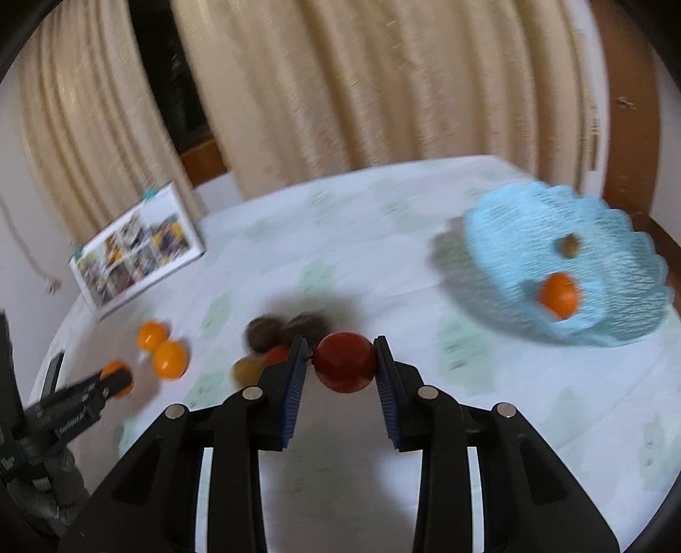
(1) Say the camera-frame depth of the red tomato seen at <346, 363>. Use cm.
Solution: 11.1
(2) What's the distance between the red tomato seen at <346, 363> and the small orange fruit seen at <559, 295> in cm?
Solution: 16.9
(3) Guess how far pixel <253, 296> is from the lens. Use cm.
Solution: 28.9
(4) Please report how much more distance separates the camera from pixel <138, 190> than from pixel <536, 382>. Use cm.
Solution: 42.2
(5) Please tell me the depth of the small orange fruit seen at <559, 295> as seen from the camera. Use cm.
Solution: 14.5
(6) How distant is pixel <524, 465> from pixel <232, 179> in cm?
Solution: 84.8
